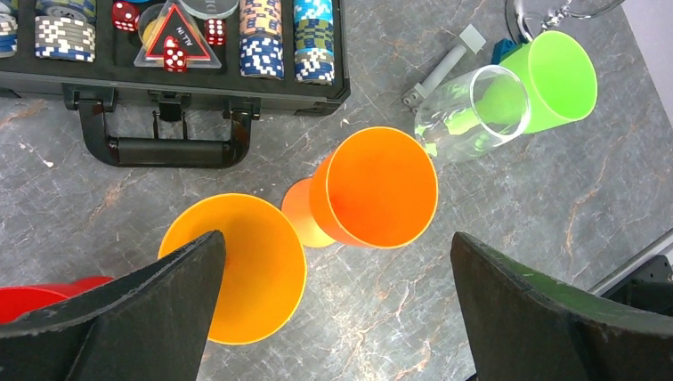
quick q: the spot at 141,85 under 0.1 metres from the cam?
No.
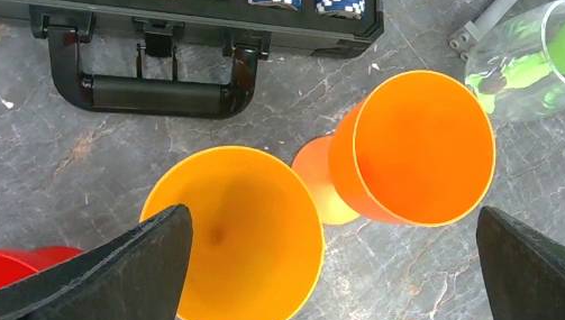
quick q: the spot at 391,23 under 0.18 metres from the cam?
No.
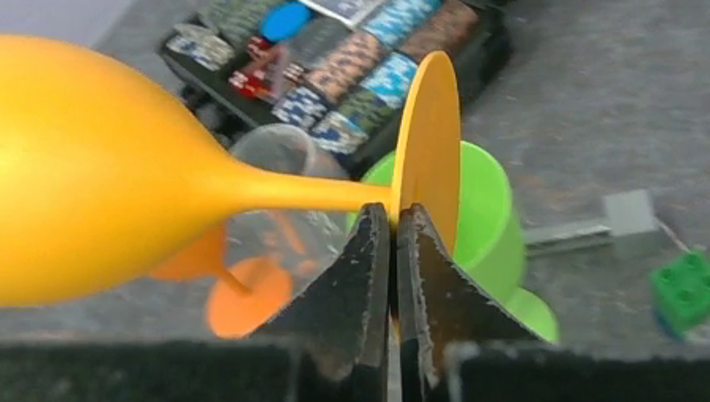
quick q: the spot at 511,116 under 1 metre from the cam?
Yes.
